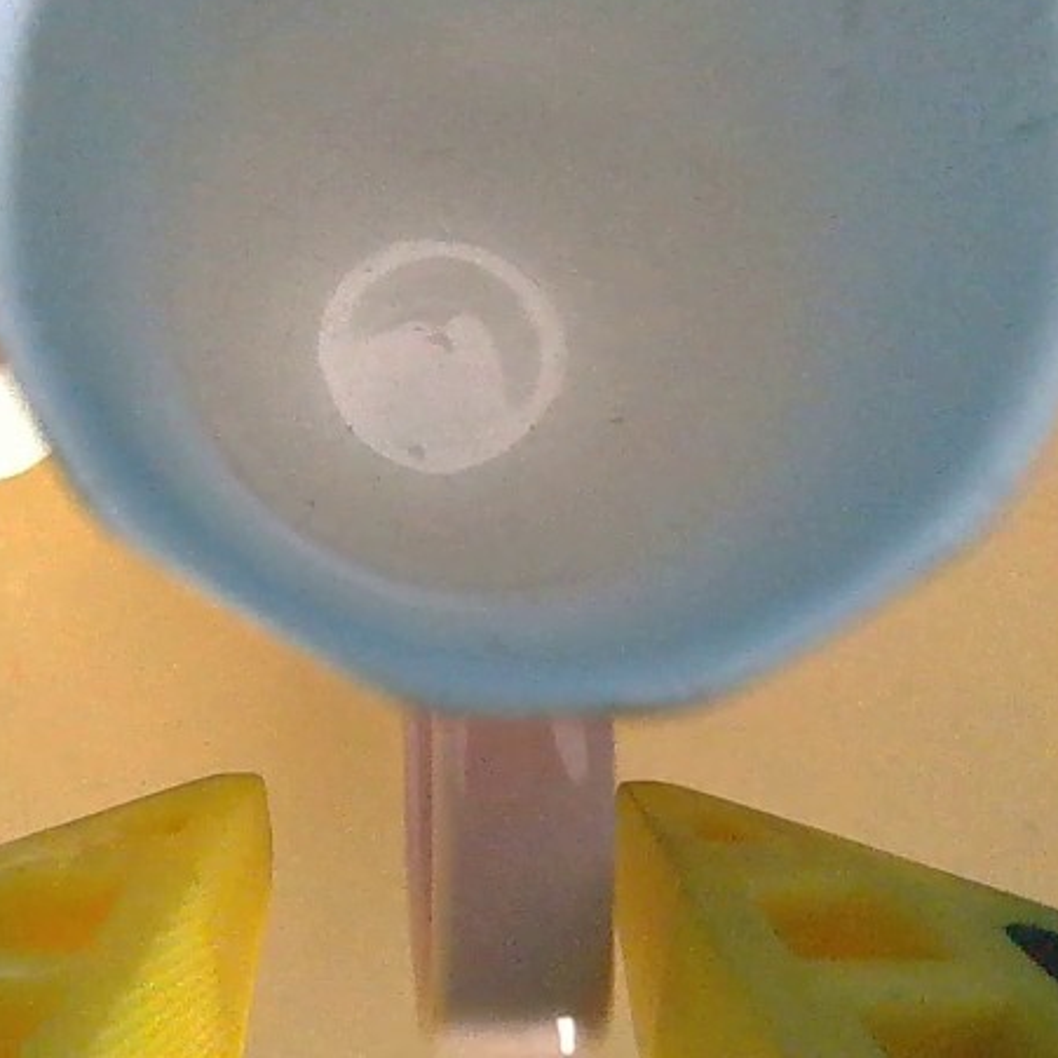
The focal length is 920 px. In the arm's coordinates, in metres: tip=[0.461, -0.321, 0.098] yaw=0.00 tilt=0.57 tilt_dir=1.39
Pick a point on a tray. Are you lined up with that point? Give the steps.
Tray: pixel (920, 660)
Spot straight below the gripper: (393, 716)
Offset right in the picture: about 0.102 m
Offset up in the picture: about 0.010 m
Picture right, in the arm's axes = (cos(yaw), sin(yaw)) = (cos(0.00), sin(0.00)) = (1.000, 0.000)
Picture up, in the arm's axes = (-sin(yaw), cos(yaw)) = (0.000, 1.000)
Move = offset right * picture right + offset up * picture up = 0.102 * (1.000, 0.000) + 0.010 * (0.000, 1.000) = (0.102, 0.010) m
Target = tip + move = (0.461, -0.321) + (0.102, 0.010) = (0.563, -0.311) m
Length of the move = sqrt(0.102^2 + 0.010^2) = 0.102 m
Lined up (within 0.02 m)? 0.102 >= 0.02, so no
